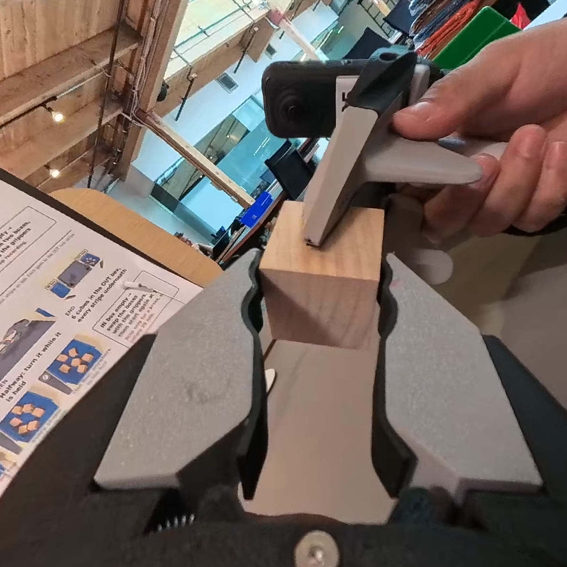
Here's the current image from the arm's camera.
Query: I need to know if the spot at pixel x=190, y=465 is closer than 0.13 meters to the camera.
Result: yes
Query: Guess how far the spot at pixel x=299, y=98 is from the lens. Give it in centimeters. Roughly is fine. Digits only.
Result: 25
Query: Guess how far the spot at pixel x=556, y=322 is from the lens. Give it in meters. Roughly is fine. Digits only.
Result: 0.19
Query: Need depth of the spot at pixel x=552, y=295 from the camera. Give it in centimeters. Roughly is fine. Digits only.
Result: 20
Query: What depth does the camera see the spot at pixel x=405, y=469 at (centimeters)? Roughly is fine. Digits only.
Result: 7
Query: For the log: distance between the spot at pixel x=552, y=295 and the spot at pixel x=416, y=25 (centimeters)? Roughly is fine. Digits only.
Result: 183
